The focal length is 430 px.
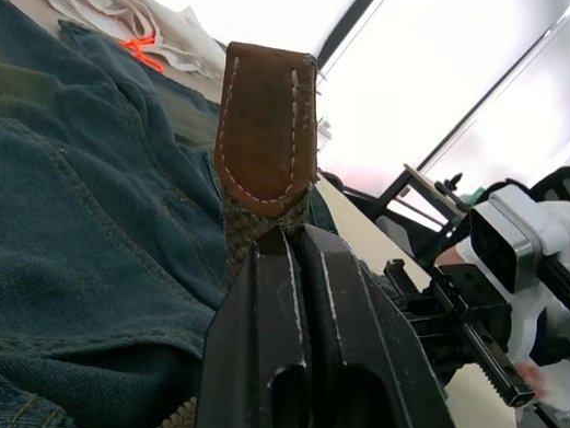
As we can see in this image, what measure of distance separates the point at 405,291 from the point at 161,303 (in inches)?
6.28

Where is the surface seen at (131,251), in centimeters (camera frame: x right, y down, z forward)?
(-8.8, 2.1, 24.1)

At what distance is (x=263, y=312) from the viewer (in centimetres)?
6.5

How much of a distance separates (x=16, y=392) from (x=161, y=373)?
5.6cm

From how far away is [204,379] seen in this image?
6.0cm

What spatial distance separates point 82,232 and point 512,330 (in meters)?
0.250

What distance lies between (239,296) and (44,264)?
6.20 inches

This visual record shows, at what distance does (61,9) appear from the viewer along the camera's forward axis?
0.503 m

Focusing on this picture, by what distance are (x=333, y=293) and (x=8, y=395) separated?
0.115 metres

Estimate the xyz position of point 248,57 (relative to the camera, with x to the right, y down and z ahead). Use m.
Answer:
(-0.008, -0.036, 0.099)

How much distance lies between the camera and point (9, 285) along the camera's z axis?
16.8cm

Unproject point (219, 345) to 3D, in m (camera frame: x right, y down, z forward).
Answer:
(-0.010, 0.019, 0.063)

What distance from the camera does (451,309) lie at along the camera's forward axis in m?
0.253

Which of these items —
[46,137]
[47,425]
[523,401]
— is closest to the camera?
[47,425]

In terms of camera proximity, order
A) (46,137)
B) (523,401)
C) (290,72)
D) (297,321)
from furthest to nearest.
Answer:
(46,137), (523,401), (290,72), (297,321)

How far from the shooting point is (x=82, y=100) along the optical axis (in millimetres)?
313

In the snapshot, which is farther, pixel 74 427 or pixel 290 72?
pixel 74 427

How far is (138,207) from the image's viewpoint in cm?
26.7

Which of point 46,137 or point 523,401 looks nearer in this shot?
point 523,401

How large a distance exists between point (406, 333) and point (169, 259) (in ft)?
0.689

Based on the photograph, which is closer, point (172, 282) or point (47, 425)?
point (47, 425)

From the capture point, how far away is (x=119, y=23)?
599 mm

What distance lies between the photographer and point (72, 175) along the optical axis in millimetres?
249
